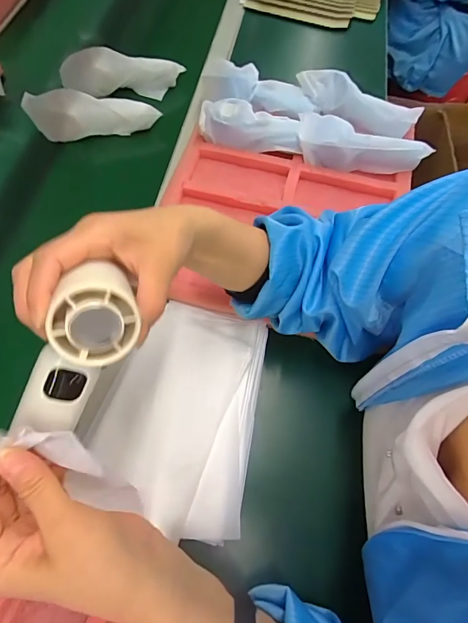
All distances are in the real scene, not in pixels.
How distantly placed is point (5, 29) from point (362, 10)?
757 millimetres

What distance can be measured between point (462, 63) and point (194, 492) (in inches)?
55.84

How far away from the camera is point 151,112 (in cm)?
62.9

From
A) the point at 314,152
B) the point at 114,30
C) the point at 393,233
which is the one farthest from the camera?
the point at 114,30

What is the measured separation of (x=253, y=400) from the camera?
43.3cm

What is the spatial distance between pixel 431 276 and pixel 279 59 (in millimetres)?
844

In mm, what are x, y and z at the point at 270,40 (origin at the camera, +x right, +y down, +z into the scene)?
(81, -599, 868)

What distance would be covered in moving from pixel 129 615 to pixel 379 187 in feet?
1.870

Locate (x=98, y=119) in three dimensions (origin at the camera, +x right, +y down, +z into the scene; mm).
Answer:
(-209, -297, 608)

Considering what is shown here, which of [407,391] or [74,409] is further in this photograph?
[407,391]

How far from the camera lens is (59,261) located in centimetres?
23.4

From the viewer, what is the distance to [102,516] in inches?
9.25

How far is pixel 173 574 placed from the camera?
240 millimetres

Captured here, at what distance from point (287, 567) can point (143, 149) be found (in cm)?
74.2

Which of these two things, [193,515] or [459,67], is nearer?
[193,515]

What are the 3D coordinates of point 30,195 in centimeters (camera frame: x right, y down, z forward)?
(-34.6, -19.8, 66.8)

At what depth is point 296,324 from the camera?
42.3 cm

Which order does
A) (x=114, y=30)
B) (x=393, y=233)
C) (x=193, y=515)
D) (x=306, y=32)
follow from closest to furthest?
(x=393, y=233), (x=193, y=515), (x=306, y=32), (x=114, y=30)

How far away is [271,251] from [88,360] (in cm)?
19.8

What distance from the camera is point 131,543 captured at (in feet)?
0.762

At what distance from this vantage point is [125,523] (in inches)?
9.53

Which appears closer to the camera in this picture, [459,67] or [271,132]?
[271,132]

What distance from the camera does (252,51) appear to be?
893 millimetres
